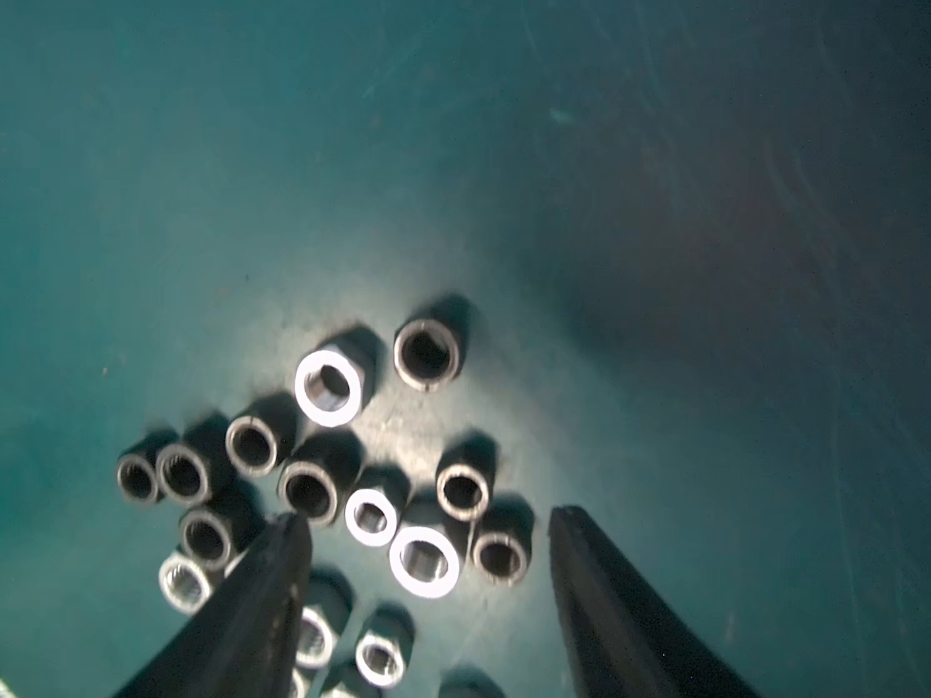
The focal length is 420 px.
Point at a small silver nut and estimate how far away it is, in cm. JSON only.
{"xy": [384, 644], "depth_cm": 15.4}
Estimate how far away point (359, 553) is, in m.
0.158
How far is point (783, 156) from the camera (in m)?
0.108
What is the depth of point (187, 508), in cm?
17.4
